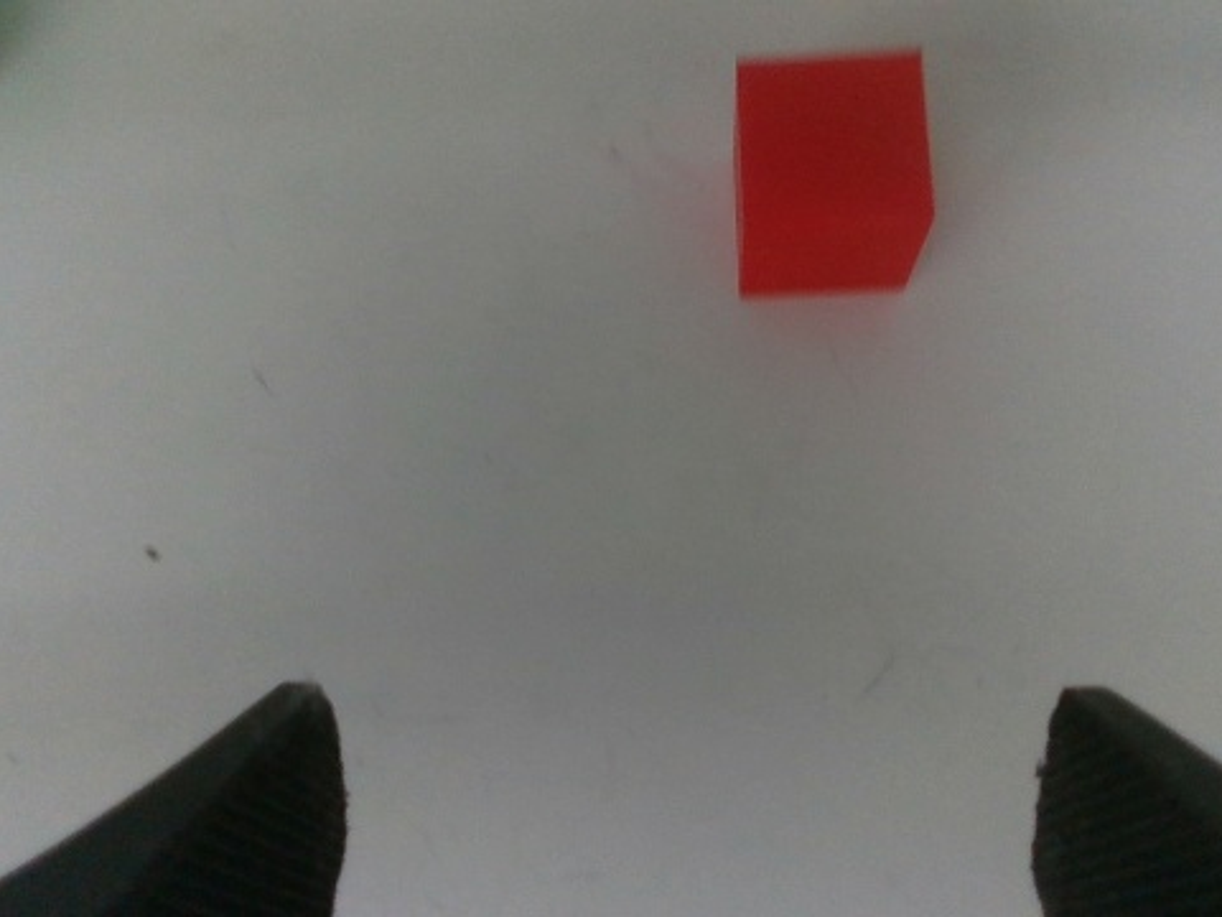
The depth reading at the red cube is 11.9 in.
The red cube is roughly 1.9 in across.
